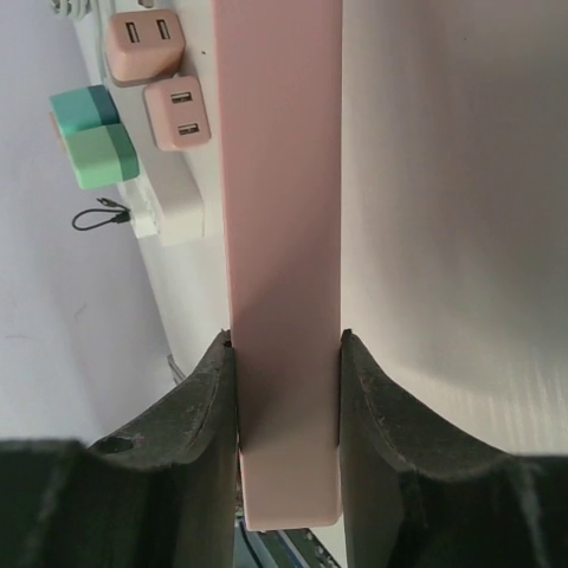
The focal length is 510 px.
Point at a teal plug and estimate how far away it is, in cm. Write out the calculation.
Location: (101, 148)
Edge pixels: (71, 164), (134, 148)
Apparent size = √((134 − 71)² + (164 − 148)²) = 65 px
Physical size ≈ 4.7 cm
Distance = focal length × physical size / apparent size = 510 × 4.7 / 65 = 36.9 cm
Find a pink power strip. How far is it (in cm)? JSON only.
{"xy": [275, 34], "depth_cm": 10.0}
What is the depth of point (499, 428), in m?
0.146
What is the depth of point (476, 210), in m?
0.129
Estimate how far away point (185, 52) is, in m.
0.302
